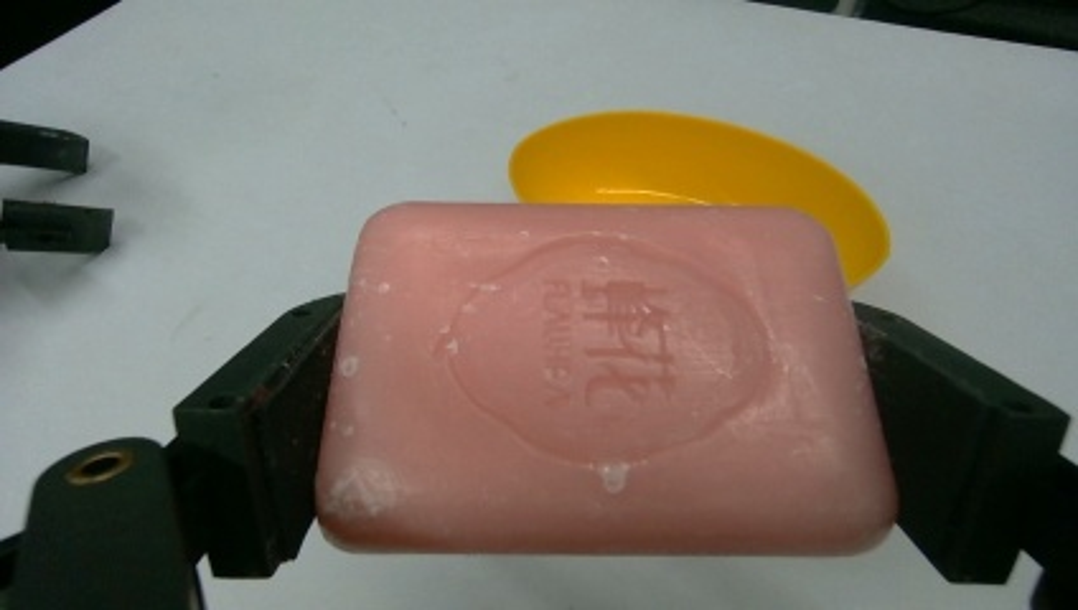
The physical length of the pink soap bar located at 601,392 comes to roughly 73mm.
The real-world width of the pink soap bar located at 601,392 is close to 48mm.
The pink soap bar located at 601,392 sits 72mm from the camera.
